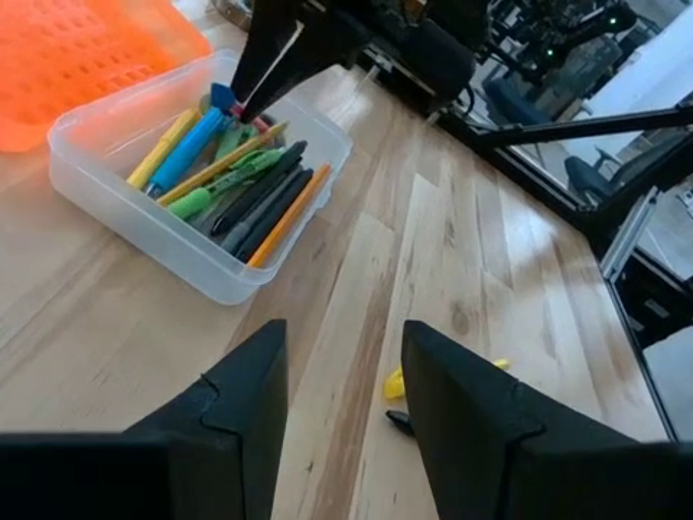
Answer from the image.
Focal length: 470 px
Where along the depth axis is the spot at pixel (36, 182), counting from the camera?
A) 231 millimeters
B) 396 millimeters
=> A
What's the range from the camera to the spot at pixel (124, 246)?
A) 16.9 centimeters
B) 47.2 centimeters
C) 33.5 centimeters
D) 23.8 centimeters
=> D
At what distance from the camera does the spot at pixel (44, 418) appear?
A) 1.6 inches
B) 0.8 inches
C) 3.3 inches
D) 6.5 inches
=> D
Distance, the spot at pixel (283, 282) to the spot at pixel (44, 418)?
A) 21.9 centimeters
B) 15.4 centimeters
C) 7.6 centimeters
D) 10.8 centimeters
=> B
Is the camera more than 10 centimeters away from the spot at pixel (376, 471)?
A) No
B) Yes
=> B
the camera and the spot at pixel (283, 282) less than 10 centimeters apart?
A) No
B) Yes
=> A
